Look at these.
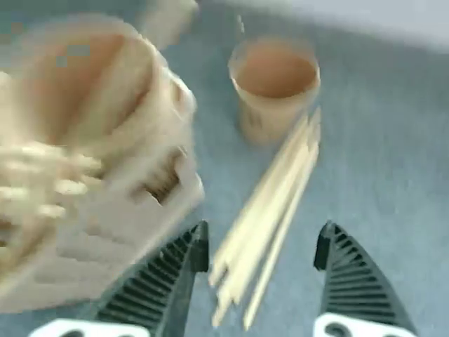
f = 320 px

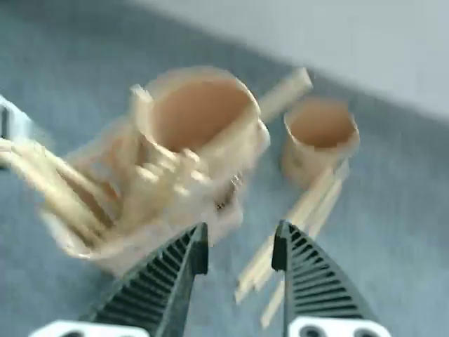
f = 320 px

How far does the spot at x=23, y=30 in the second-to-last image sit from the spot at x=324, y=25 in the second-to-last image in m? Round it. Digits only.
0.40
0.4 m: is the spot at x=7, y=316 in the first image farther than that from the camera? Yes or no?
No.
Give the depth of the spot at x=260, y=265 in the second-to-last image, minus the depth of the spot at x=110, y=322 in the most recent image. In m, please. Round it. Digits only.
0.22
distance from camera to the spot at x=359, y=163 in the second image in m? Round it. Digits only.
0.40
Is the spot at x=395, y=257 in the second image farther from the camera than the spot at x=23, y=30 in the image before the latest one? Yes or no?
No.
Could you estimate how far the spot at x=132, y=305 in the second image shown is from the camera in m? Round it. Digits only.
0.08
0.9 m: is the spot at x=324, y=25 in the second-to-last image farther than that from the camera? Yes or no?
No.
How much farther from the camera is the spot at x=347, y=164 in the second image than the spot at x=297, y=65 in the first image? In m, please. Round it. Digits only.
0.08
